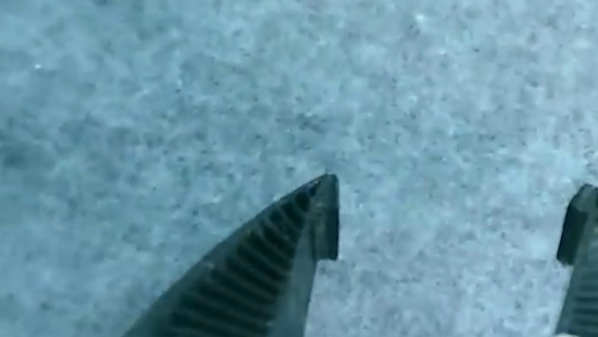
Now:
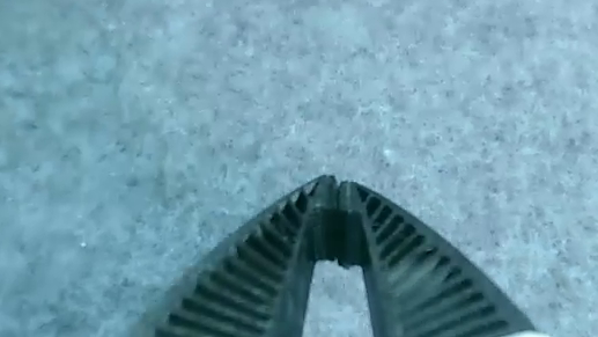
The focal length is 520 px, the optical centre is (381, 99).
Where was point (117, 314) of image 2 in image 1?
[77, 154]
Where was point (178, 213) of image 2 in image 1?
[158, 49]
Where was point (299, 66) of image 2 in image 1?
out of view
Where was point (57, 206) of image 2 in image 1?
[6, 16]
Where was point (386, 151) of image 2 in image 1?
[417, 17]
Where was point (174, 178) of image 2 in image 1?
[155, 6]
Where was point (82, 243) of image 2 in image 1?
[37, 66]
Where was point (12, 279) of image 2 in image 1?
out of view
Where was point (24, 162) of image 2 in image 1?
out of view
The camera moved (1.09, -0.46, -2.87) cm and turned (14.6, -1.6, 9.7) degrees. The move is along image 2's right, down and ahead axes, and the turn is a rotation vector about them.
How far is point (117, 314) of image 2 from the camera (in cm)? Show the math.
In image 1: (77, 154)
Lens distortion: small
Corrected for the turn = (77, 154) rotated by (-14.6, 1.6, -9.7) degrees = (100, 346)
Parallax in y = 346 - 314 = 32 px
Pixels from centre = 346 - 99 = 247 px
Depth = (focal length * move down - pixels from centre * move ahead) / parallax = (520 * (-0.46) - 247 * (-2.87)) / 32 = (-239.2 - (-708.89)) / 32 = 469.69 / 32 = 14.7 cm
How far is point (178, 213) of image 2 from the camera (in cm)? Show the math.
In image 1: (158, 49)
Lens distortion: small
Corrected for the turn = (158, 49) rotated by (-14.6, 1.6, -9.7) degrees = (177, 219)
Parallax in y = 219 - 213 = 6 px, too small to triangulate
Estimated depth ≈ 15.2 cm
